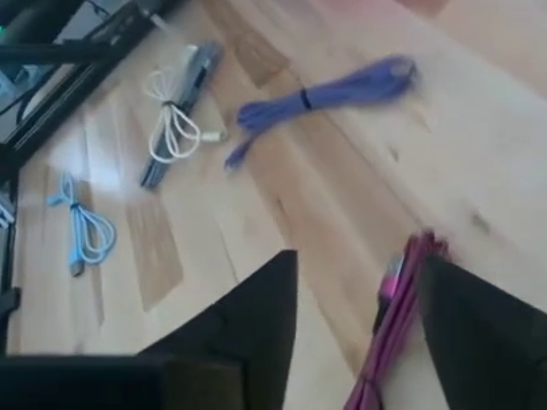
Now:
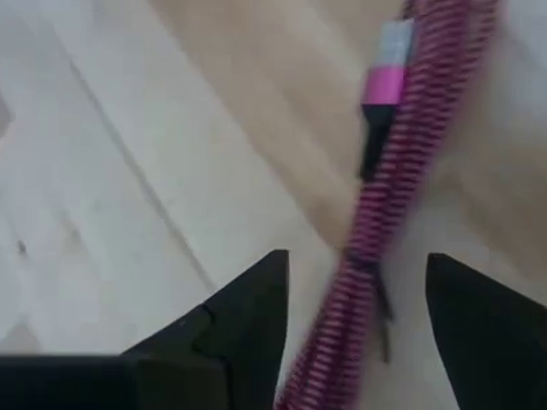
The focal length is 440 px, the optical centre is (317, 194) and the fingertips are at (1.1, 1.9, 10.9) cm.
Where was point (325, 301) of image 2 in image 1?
[346, 405]
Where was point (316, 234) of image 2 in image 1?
[347, 366]
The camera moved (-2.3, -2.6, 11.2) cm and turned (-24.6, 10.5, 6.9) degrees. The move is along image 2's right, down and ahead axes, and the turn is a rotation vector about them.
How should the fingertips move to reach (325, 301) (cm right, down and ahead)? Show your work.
In image 1: (346, 405)
Lens distortion: small
Corrected for the turn = (346, 405) rotated by (24.6, -10.5, -6.9) degrees = (277, 202)
Parallax in y = 202 − 301 = -99 px
Pixels from centre = 202 − 194 = 8 px
Depth = (focal length × move down − pixels from centre × move ahead) ÷ parallax = (440 × (-2.6) − 8 × 11.2) ÷ (-99) = (-1144 − 89.6) ÷ (-99) = -1233.6 ÷ (-99) = 12.5 cm
Right of the camera = (x − centre x) × depth ÷ focal length = (325 − 317) × 12.5 ÷ 440 = 0.2 cm
Down from the camera = (y − centre y) × depth ÷ focal length = (301 − 194) × 12.5 ÷ 440 = 3.0 cm
From the fingertips = (right, down, depth) − fingertips = (0.2, 3.0, 12.5) − (1.1, 1.9, 10.9) = (-0.9, 1.1, 1.6) cm
Is that point where the fingertips would close? maybe
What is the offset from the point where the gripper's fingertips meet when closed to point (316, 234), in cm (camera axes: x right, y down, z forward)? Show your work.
In image 1: (347, 366)
Lens distortion: small
Corrected for the turn = (347, 366) rotated by (24.6, -10.5, -6.9) degrees = (274, 169)
Parallax in y = 169 − 234 = -65 px
Pixels from centre = 169 − 194 = -25 px
Depth = (focal length × move down − pixels from centre × move ahead) ÷ parallax = (440 × (-2.6) − (-25) × 11.2) ÷ (-65) = (-1144 − (-280)) ÷ (-65) = -864 ÷ (-65) = 13.3 cm
Right of the camera = (x − centre x) × depth ÷ focal length = (316 − 317) × 13.3 ÷ 440 = 0.0 cm
Down from the camera = (y − centre y) × depth ÷ focal length = (234 − 194) × 13.3 ÷ 440 = 1.2 cm
From the fingertips = (right, down, depth) − fingertips = (0.0, 1.2, 13.3) − (1.1, 1.9, 10.9) = (-1.1, -0.7, 2.4) cm
Is that point where the fingertips would close? no
